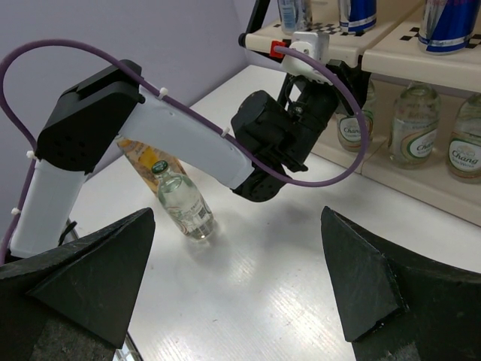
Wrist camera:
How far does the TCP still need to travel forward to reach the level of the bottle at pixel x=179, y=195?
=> 19.3 cm
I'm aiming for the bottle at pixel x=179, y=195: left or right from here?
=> left
